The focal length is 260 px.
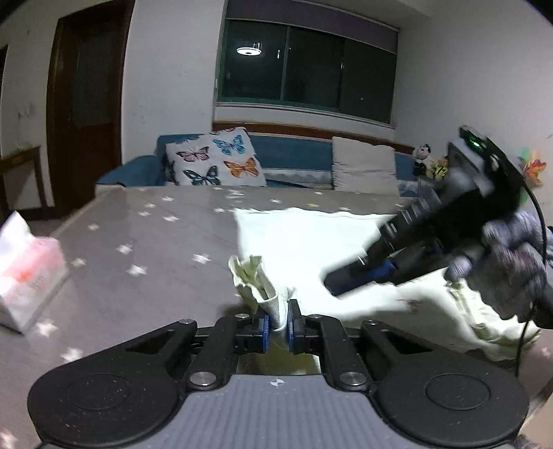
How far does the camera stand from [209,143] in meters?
1.636

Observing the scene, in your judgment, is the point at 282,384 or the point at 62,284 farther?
the point at 62,284

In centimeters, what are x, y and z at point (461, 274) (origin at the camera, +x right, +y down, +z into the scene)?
(13.9, 2.4, 16.0)

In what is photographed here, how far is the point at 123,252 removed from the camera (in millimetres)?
328

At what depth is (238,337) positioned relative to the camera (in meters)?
0.095

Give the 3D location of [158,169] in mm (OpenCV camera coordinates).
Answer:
(-869, -528, 1665)

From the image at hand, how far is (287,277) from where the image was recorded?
0.319m

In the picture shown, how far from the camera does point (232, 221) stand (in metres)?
0.458

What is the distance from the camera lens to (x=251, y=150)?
1720 millimetres

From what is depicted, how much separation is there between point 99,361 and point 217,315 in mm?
195

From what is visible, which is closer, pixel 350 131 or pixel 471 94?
pixel 471 94

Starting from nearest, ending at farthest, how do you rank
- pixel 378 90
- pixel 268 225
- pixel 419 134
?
pixel 268 225 → pixel 419 134 → pixel 378 90

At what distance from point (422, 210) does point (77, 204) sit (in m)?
2.748

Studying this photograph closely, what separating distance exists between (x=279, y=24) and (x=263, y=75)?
2.228 feet

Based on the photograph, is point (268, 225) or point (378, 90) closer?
point (268, 225)

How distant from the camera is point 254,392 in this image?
0.187ft

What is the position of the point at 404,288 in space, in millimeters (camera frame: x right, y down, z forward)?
(170, 63, 316)

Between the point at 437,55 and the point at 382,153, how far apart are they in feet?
4.591

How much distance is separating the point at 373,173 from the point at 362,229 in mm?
1665

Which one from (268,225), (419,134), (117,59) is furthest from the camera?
(419,134)

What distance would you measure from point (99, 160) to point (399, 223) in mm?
2460

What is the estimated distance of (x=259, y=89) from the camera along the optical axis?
238.6cm

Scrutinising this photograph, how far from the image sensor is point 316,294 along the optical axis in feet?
0.965
